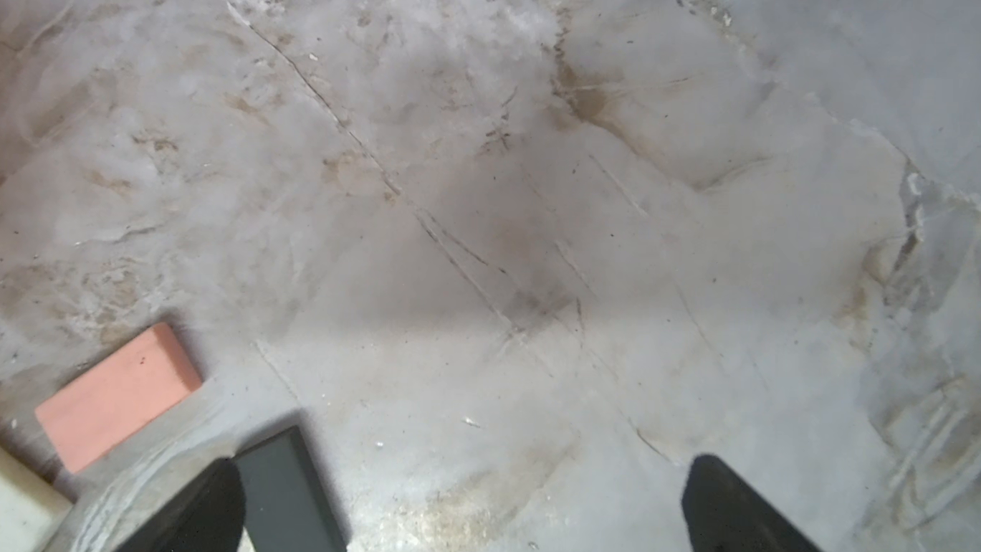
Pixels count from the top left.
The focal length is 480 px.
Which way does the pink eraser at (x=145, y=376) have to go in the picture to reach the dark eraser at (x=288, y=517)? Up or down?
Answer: Down.
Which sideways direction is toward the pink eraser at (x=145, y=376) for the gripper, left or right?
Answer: Left.
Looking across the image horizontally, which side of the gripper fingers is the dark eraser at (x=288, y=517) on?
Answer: Left.
